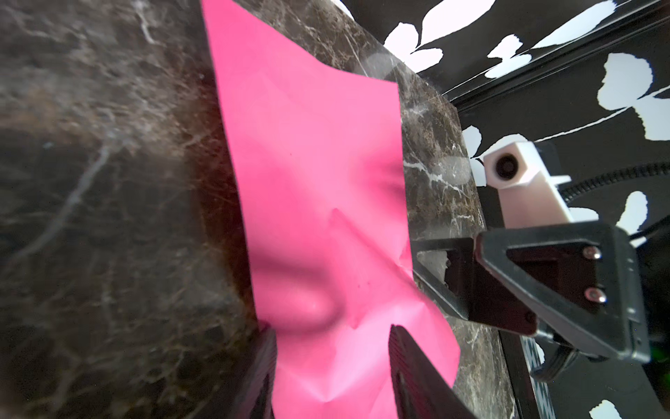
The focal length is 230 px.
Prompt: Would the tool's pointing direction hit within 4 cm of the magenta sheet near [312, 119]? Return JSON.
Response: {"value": false}

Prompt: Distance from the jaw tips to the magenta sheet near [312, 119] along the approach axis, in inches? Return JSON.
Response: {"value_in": 3.5}

